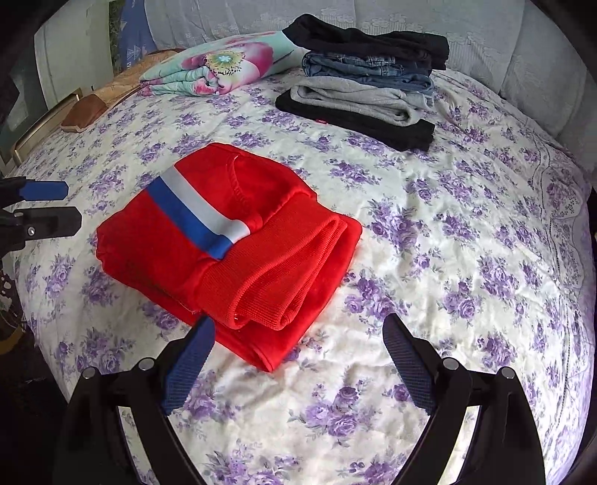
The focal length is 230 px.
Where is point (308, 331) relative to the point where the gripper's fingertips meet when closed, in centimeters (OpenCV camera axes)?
(0.5, 2.2, 3.9)

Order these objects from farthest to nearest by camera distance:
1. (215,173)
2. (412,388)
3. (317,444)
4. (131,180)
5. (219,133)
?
(219,133)
(131,180)
(215,173)
(317,444)
(412,388)

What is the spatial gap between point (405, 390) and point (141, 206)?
0.297m

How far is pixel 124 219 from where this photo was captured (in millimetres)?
185

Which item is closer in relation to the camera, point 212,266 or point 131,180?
point 212,266

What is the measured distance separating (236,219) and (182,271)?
0.056 m

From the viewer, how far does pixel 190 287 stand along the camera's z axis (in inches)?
5.46

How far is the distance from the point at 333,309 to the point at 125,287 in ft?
0.656

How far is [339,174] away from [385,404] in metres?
0.246

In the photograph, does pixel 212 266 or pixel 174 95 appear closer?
pixel 212 266

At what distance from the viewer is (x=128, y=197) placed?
0.791ft

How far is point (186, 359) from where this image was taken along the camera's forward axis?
77 mm

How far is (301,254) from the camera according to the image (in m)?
0.158

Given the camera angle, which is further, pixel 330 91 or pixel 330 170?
pixel 330 91

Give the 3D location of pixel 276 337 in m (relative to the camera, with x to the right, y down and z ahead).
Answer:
(-0.016, 0.055, 0.146)

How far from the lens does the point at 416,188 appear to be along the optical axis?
274 millimetres

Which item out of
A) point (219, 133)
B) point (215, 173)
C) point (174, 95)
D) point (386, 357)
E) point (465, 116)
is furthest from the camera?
point (174, 95)

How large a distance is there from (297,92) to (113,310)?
0.439 metres

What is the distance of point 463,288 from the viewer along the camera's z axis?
7.81 inches

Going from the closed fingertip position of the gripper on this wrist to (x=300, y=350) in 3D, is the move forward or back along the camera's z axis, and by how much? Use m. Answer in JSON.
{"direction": "forward", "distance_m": 0.031}

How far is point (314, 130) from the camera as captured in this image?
327 mm

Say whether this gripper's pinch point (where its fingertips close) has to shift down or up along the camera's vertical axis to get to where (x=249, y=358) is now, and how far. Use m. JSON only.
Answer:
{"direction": "down", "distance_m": 0.037}

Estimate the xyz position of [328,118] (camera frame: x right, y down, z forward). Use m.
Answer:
(0.049, -0.233, 0.343)

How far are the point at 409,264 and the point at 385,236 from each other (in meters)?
0.038

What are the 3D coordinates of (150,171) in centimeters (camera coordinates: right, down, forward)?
(-22.4, -12.4, 27.5)

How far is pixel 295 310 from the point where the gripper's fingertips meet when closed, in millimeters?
23

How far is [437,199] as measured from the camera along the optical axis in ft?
0.873
